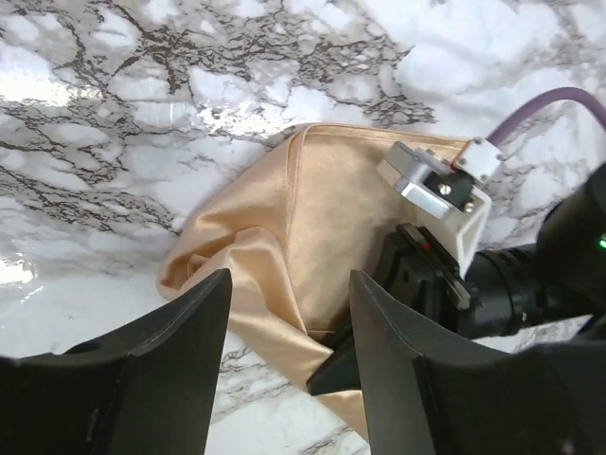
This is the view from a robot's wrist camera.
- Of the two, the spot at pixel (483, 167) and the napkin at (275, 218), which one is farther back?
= napkin at (275, 218)
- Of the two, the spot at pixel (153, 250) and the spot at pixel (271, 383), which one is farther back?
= spot at pixel (271, 383)
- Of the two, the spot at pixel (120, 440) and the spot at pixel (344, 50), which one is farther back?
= spot at pixel (344, 50)
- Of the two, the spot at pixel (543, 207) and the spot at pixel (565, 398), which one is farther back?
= spot at pixel (543, 207)
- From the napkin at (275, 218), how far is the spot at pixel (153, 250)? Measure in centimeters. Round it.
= 7
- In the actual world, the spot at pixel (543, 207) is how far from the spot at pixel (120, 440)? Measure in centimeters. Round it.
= 44
